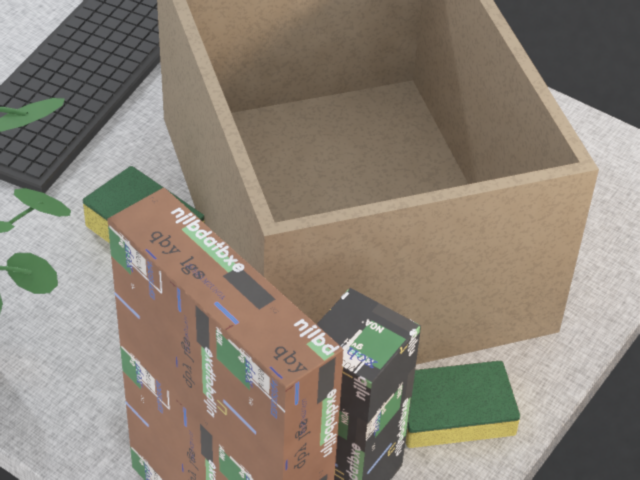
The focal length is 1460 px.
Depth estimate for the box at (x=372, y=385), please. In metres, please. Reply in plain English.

The camera is separated from the box at (x=372, y=385) by 1.13 m.

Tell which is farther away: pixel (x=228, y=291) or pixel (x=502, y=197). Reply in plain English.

Ranking pixel (x=228, y=291) and pixel (x=502, y=197) by depth, the farther comes out as pixel (x=502, y=197).

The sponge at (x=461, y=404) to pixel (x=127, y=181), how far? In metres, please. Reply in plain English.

The Euclidean distance from the sponge at (x=461, y=404) to pixel (x=127, y=181) measures 0.42 m.

